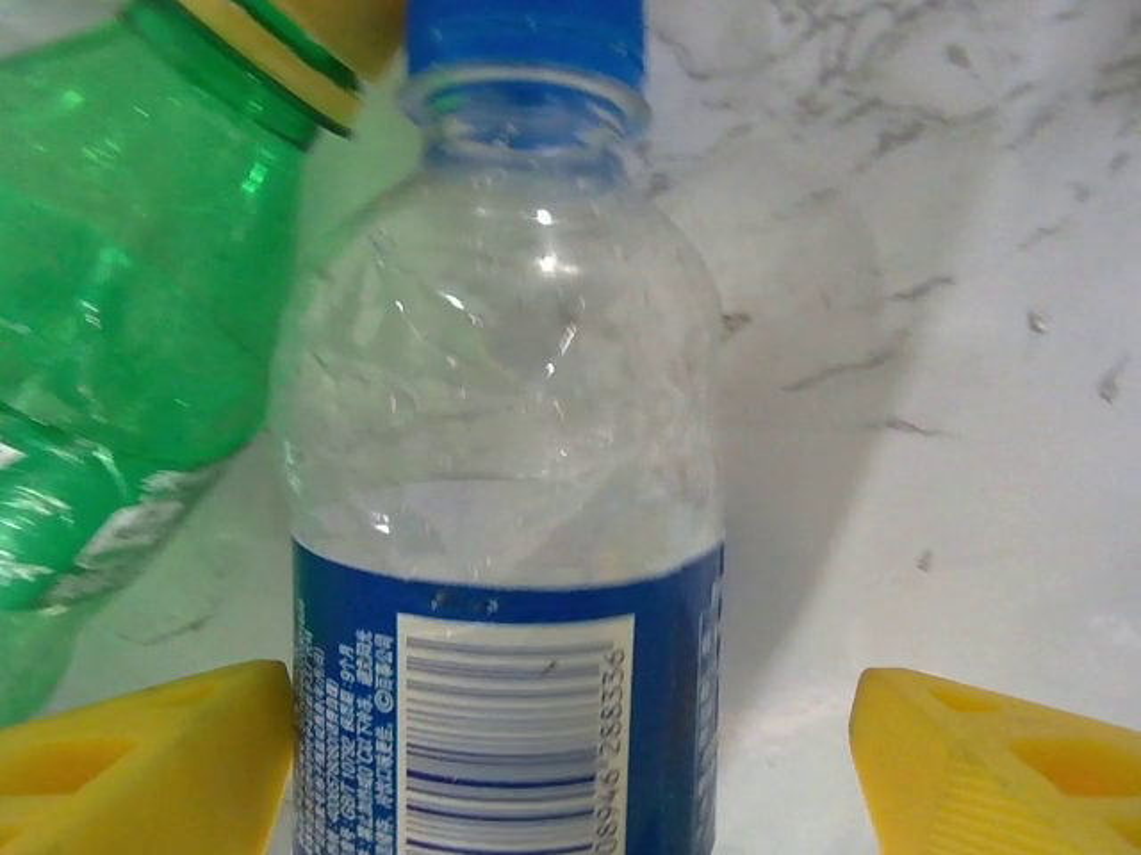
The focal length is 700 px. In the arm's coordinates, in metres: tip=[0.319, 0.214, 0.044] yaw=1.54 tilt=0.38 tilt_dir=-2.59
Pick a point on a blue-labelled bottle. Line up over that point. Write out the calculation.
Blue-labelled bottle: at (492, 401)
Going straight down, the gripper lands at: (574, 703)
Offset right in the image ≈ -0.006 m
Offset up in the image ≈ 0.042 m
Image right, in the arm's axes = (cos(yaw), sin(yaw)) = (cos(1.54), sin(1.54)) = (0.031, 1.000)
Image up, in the arm's axes = (-sin(yaw), cos(yaw)) = (-1.000, 0.031)
Move = offset right × image right + offset up × image up = -0.006 × (0.031, 1.000) + 0.042 × (-1.000, 0.031) = (-0.042, -0.005) m
New position = tip + move = (0.319, 0.214) + (-0.042, -0.005) = (0.277, 0.209) m
Distance to move = √((-0.042)² + (-0.005)²) = 0.042 m
Lined up before the move (within 0.02 m)? 0.042 ≥ 0.02, so no
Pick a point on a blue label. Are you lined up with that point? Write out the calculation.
Blue label: at (476, 720)
Going straight down, the gripper lands at: (574, 703)
Offset right in the image ≈ -0.004 m
Offset up in the image ≈ 0.010 m (measured in the arm's xy plane; from this camera angle, the point appears below the landing spot)
Image right, in the arm's axes = (cos(yaw), sin(yaw)) = (cos(1.54), sin(1.54)) = (0.031, 1.000)
Image up, in the arm's axes = (-sin(yaw), cos(yaw)) = (-1.000, 0.031)
Move = offset right × image right + offset up × image up = -0.004 × (0.031, 1.000) + 0.010 × (-1.000, 0.031) = (-0.010, -0.004) m
New position = tip + move = (0.319, 0.214) + (-0.010, -0.004) = (0.309, 0.210) m
Distance to move = √((-0.010)² + (-0.004)²) = 0.011 m
Lined up (within 0.02 m)? 0.011 < 0.02, so yes
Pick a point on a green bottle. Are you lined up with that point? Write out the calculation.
Green bottle: at (161, 129)
Going straight down, the gripper lands at: (574, 703)
Offset right in the image ≈ -0.048 m
Offset up in the image ≈ 0.074 m
Image right, in the arm's axes = (cos(yaw), sin(yaw)) = (cos(1.54), sin(1.54)) = (0.031, 1.000)
Image up, in the arm's axes = (-sin(yaw), cos(yaw)) = (-1.000, 0.031)
Move = offset right × image right + offset up × image up = -0.048 × (0.031, 1.000) + 0.074 × (-1.000, 0.031) = (-0.075, -0.046) m
New position = tip + move = (0.319, 0.214) + (-0.075, -0.046) = (0.244, 0.168) m
Distance to move = √((-0.075)² + (-0.046)²) = 0.088 m
Lined up (within 0.02 m)? 0.088 ≥ 0.02, so no
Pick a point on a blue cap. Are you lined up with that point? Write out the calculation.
Blue cap: at (596, 36)
Going straight down, the gripper lands at: (574, 703)
Offset right in the image ≈ 0.003 m
Offset up in the image ≈ 0.083 m
Image right, in the arm's axes = (cos(yaw), sin(yaw)) = (cos(1.54), sin(1.54)) = (0.031, 1.000)
Image up, in the arm's axes = (-sin(yaw), cos(yaw)) = (-1.000, 0.031)
Move = offset right × image right + offset up × image up = 0.003 × (0.031, 1.000) + 0.083 × (-1.000, 0.031) = (-0.083, 0.006) m
New position = tip + move = (0.319, 0.214) + (-0.083, 0.006) = (0.236, 0.220) m
Distance to move = √((-0.083)² + 0.006²) = 0.083 m
Lined up (within 0.02 m)? 0.083 ≥ 0.02, so no
